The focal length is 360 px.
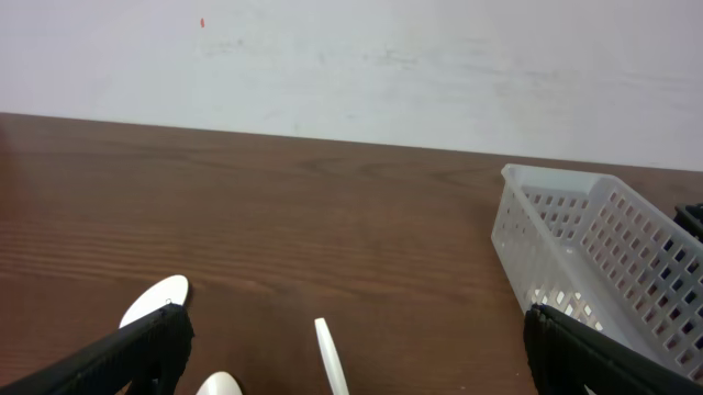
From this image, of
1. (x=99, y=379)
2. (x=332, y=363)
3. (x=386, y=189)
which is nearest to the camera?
(x=99, y=379)

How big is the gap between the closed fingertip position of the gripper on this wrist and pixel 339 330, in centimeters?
20.9

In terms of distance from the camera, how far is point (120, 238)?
0.356 m

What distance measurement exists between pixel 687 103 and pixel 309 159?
632 mm

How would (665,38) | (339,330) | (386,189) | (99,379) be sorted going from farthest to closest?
(665,38), (386,189), (339,330), (99,379)

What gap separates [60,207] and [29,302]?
0.466 feet

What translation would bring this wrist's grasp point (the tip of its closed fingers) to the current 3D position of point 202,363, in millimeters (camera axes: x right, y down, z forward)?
(-108, 85, 160)

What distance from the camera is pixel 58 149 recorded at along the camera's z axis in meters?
0.496

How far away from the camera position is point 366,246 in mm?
386

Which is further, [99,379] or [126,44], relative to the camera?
[126,44]

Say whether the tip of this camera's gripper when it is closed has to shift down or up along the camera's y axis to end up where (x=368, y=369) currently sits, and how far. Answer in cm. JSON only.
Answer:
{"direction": "down", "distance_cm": 9.3}

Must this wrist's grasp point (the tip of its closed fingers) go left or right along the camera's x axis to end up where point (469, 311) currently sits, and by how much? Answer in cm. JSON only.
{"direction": "right", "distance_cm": 10.6}

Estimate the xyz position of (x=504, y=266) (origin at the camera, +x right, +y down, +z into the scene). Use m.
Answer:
(0.155, 0.070, 0.367)

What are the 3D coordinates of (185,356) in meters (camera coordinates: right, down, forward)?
(-0.045, 0.042, 0.095)

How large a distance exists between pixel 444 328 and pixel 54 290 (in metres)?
0.329

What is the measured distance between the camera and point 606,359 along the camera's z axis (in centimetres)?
6.5

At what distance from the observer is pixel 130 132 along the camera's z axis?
1.864 ft

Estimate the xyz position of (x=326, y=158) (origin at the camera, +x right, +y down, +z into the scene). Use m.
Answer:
(-0.043, -0.062, 0.557)

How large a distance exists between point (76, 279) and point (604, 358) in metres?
0.377

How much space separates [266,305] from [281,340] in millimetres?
38

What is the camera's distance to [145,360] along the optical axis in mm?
77

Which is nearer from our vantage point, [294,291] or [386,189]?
[294,291]

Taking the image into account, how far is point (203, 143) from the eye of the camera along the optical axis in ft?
1.837

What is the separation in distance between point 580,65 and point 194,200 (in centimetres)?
59.2

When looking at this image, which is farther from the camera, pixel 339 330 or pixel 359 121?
pixel 359 121

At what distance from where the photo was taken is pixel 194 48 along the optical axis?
1.756ft

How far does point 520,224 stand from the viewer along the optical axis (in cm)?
33.0
